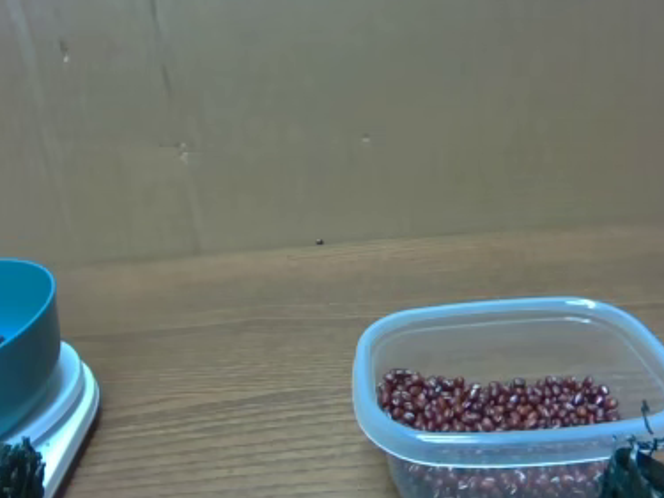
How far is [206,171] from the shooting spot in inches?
24.01

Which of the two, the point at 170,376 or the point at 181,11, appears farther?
the point at 181,11

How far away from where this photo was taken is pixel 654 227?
1.953 feet

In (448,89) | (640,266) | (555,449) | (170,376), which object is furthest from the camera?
(448,89)

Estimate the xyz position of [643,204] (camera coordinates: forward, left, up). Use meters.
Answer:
(0.616, -0.332, 0.047)

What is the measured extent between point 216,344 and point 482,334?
22.5cm

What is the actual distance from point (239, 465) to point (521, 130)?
16.85 inches

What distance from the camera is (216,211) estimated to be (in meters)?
0.628

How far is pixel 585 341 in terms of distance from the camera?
0.337 meters

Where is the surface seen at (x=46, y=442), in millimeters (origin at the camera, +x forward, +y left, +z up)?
(343, 174, -118)

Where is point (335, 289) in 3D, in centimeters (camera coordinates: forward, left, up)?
(53.9, -0.3, -3.8)

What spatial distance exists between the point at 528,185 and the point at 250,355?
348mm

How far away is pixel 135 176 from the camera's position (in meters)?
0.613

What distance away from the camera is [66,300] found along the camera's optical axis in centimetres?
57.0

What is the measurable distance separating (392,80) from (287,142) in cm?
12.1

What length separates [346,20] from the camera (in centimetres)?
54.9

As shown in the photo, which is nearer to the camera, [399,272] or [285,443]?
[285,443]

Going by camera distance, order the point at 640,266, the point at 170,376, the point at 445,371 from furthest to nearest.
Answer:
the point at 640,266
the point at 170,376
the point at 445,371

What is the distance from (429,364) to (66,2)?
1.567 feet

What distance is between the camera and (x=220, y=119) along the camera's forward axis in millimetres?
589

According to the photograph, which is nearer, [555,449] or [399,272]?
[555,449]

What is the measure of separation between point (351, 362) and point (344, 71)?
293 millimetres

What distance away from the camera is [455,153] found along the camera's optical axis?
597 mm
